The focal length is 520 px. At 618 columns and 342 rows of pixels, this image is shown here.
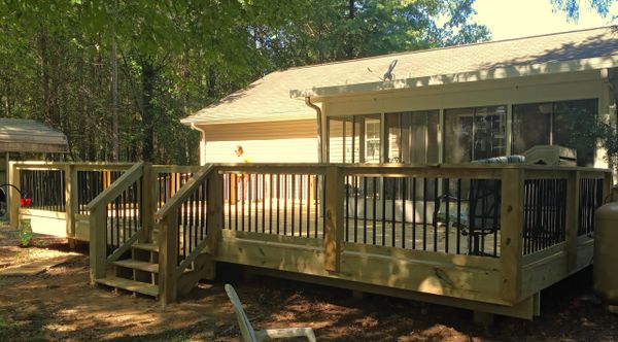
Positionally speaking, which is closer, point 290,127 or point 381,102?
point 381,102

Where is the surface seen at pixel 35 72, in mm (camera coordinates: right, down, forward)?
(-9248, -3326, 17750)

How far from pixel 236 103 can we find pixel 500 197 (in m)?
11.2

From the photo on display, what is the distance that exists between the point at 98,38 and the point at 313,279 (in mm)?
4857

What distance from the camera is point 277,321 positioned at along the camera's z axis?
5258mm

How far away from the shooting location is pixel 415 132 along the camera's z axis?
8.51 m

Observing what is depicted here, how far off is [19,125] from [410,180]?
1221 cm

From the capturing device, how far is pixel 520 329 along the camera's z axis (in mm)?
4855

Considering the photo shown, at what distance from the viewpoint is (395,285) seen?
4.78m

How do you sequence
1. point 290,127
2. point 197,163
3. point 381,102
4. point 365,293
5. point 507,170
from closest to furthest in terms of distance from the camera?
point 507,170 → point 365,293 → point 381,102 → point 290,127 → point 197,163

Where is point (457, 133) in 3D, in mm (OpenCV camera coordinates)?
(2300, -581, 8109)

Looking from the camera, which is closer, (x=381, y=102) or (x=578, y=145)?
(x=578, y=145)

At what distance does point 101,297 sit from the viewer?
246 inches

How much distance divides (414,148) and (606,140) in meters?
2.79

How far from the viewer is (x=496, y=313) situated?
4.54 meters

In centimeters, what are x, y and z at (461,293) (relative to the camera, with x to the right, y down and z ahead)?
(128, 102, 438)

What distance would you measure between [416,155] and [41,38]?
14.9 m

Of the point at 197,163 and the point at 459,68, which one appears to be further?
the point at 197,163

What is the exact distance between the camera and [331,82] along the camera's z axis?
12.3 m

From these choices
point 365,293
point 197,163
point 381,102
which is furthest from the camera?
point 197,163

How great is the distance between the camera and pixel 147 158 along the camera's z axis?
22.0 meters

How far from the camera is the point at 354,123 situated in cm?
915

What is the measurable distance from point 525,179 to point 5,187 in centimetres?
1407
